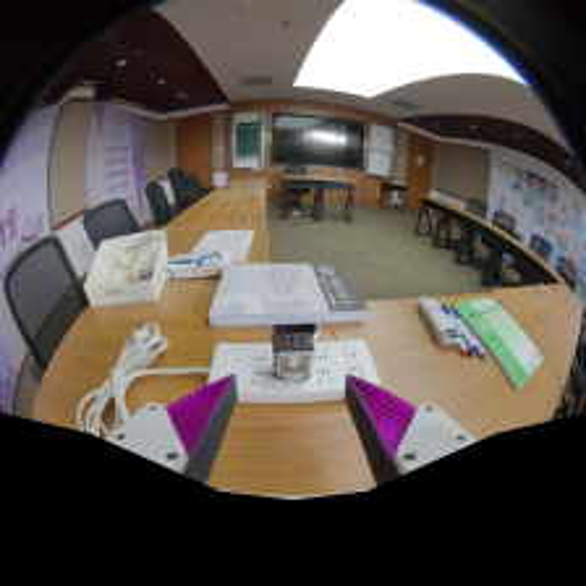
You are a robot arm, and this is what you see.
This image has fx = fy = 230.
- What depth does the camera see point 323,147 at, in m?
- 4.622 meters
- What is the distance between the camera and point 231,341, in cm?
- 35.6 centimeters
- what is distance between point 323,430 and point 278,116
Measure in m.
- 5.698 meters
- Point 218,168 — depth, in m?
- 4.707 meters
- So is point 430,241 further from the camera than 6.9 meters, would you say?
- Nope
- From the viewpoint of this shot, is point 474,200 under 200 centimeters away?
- Nope
